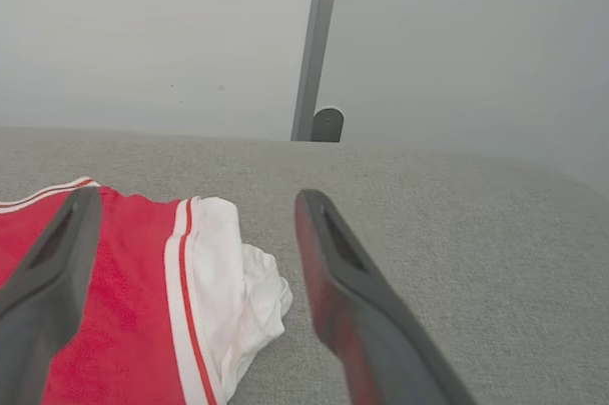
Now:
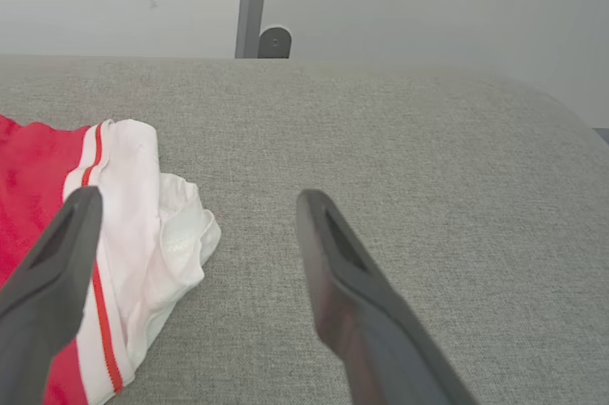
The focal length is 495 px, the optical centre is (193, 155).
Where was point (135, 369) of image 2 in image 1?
[226, 402]
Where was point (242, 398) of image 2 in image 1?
out of view
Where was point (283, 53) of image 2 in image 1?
[336, 133]
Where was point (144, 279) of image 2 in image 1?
[236, 329]
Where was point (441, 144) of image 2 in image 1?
[482, 229]
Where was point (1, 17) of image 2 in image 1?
[89, 94]
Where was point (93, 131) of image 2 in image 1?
[184, 204]
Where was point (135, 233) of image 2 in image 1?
[224, 292]
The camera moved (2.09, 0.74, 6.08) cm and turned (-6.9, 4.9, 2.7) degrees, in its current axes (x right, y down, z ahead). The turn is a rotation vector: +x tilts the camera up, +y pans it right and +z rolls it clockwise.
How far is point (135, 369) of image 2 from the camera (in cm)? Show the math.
In image 1: (226, 402)
Lens distortion: small
With the camera's turn undone = (226, 402) rotated by (6.9, -4.9, -2.7) degrees = (193, 330)
Parallax in x = 193 − 135 = 58 px
Pixels from centre = 193 − 193 = 0 px
Depth = (focal length × move right − pixels from centre × move ahead) / parallax = (495 × 2.09 − 0 × 6.08) / 58 = (1034.55 − 0) / 58 = 1034.55 / 58 = 17.8 cm
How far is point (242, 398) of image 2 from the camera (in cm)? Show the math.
In image 1: out of view, so can't triangulate
Depth ≈ 18.8 cm
